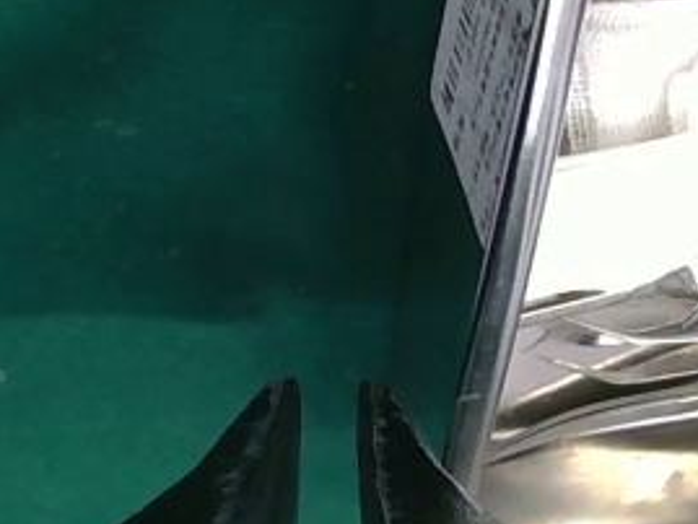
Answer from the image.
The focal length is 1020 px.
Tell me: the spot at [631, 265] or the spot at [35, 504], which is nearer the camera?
The spot at [631, 265]

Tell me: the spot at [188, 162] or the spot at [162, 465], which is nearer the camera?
The spot at [188, 162]

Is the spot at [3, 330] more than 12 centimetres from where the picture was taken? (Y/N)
Y

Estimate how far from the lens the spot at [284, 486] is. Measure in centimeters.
Roughly 13.4 centimetres

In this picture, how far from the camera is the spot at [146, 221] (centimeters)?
Roughly 14.5 centimetres

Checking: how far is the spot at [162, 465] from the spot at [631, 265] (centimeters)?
Roughly 8.8 centimetres

